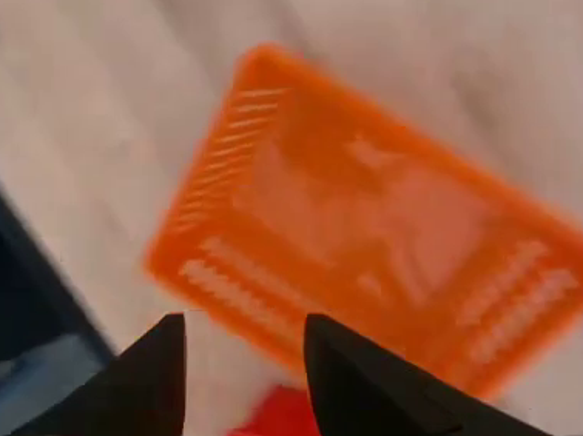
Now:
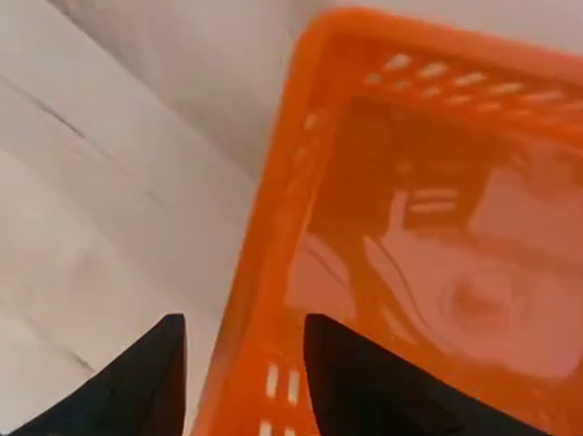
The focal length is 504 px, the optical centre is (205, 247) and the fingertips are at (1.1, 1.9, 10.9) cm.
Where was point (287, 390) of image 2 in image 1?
[220, 251]
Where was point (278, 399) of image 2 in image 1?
[212, 253]
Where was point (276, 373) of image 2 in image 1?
[216, 242]
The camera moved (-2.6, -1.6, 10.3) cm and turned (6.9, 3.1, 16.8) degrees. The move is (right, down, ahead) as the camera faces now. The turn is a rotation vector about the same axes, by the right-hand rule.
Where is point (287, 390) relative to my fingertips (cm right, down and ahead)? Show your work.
In image 1: (220, 251)
Lens distortion: small
With the camera's turn undone = (220, 251) rotated by (-6.9, -3.1, -16.8) degrees = (203, 311)
Shift in x = 203 - 287 = -84 px
Pixels from centre = 203 - 205 = -2 px
Depth = (focal length · move right - pixels from centre · move ahead) / shift = (504 · (-2.6) - (-2) · 10.3) / (-84) = (-1310.4 - (-20.6)) / (-84) = -1289.8 / (-84) = 15.4 cm
Right of the camera = (x - centre x) · depth / focal length = (287 - 205) · 15.4 / 504 = 2.5 cm
Down from the camera = (y - centre y) · depth / focal length = (390 - 247) · 15.4 / 504 = 4.4 cm
From the fingertips = (right, down, depth) - fingertips = (2.5, 4.4, 15.4) - (1.1, 1.9, 10.9) = (1.4, 2.5, 4.5) cm
Is that point where the fingertips would close? no
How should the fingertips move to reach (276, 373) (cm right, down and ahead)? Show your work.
In image 1: (216, 242)
Lens distortion: small
With the camera's turn undone = (216, 242) rotated by (-6.9, -3.1, -16.8) degrees = (196, 303)
Shift in x = 196 - 276 = -80 px
Pixels from centre = 196 - 205 = -9 px
Depth = (focal length · move right - pixels from centre · move ahead) / shift = (504 · (-2.6) - (-9) · 10.3) / (-80) = (-1310.4 - (-92.7)) / (-80) = -1217.7 / (-80) = 15.2 cm
Right of the camera = (x - centre x) · depth / focal length = (276 - 205) · 15.2 / 504 = 2.1 cm
Down from the camera = (y - centre y) · depth / focal length = (373 - 247) · 15.2 / 504 = 3.8 cm
From the fingertips = (right, down, depth) - fingertips = (2.1, 3.8, 15.2) - (1.1, 1.9, 10.9) = (1.0, 1.9, 4.3) cm
Is that point where the fingertips would close? no
